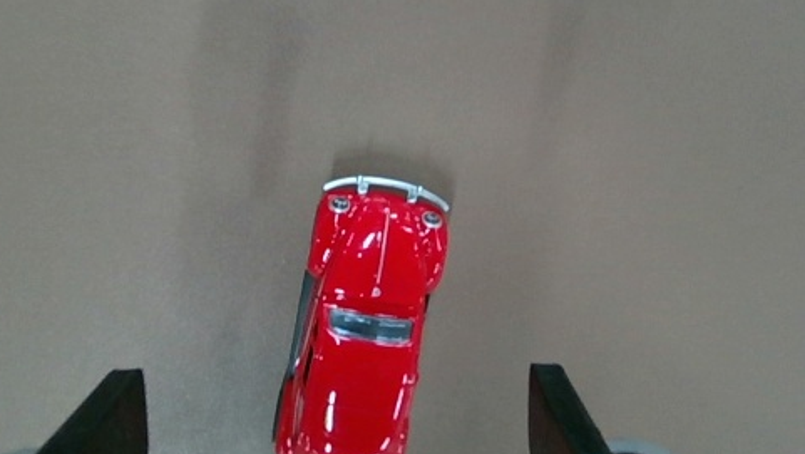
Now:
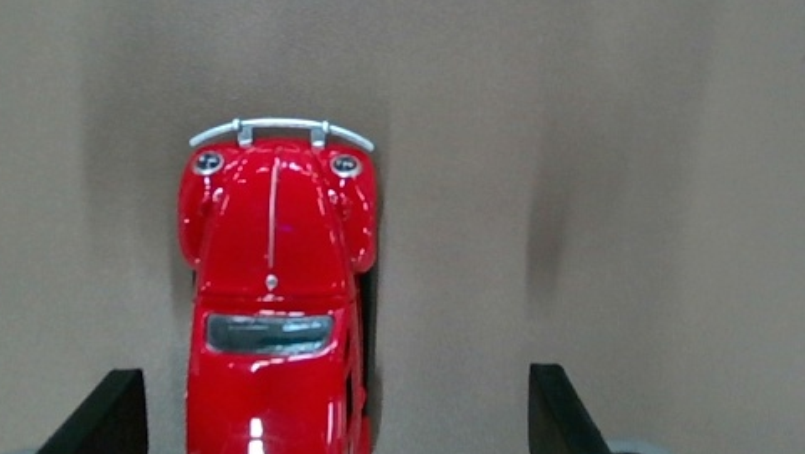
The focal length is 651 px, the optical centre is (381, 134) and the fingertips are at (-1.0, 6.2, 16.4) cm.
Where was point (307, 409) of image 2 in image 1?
[387, 382]
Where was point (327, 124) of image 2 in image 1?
[421, 189]
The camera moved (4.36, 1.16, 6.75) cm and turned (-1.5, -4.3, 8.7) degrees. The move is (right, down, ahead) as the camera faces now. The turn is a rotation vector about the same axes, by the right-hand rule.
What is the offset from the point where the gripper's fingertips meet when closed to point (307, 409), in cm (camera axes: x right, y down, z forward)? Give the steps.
Match in image 1: (387, 382)
Lens distortion: small
Corrected for the turn = (387, 382) rotated by (1.5, 4.3, -8.7) degrees = (472, 357)
Parallax in x = 472 - 307 = 165 px
Pixels from centre = 472 - 381 = 91 px
Depth = (focal length * move right - pixels from centre * move ahead) / parallax = (651 * 4.36 - 91 * 6.75) / 165 = (2838.36 - 614.25) / 165 = 2224.11 / 165 = 13.5 cm
Right of the camera = (x - centre x) * depth / focal length = (307 - 381) * 13.5 / 651 = -1.5 cm
Down from the camera = (y - centre y) * depth / focal length = (409 - 134) * 13.5 / 651 = 5.7 cm
From the fingertips = (right, down, depth) - fingertips = (-1.5, 5.7, 13.5) - (-1.0, 6.2, 16.4) = (-0.5, -0.5, -2.9) cm
Is that point where the fingertips would close? maybe
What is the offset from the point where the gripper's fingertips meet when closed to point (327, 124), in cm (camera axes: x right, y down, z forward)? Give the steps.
Match in image 1: (421, 189)
Lens distortion: small
Corrected for the turn = (421, 189) rotated by (1.5, 4.3, -8.7) degrees = (477, 162)
Parallax in x = 477 - 327 = 150 px
Pixels from centre = 477 - 381 = 96 px
Depth = (focal length * move right - pixels from centre * move ahead) / parallax = (651 * 4.36 - 96 * 6.75) / 150 = (2838.36 - 648) / 150 = 2190.36 / 150 = 14.6 cm
Right of the camera = (x - centre x) * depth / focal length = (327 - 381) * 14.6 / 651 = -1.2 cm
Down from the camera = (y - centre y) * depth / focal length = (124 - 134) * 14.6 / 651 = -0.2 cm
From the fingertips = (right, down, depth) - fingertips = (-1.2, -0.2, 14.6) - (-1.0, 6.2, 16.4) = (-0.2, -6.4, -1.8) cm
Is that point where the fingertips would close? no
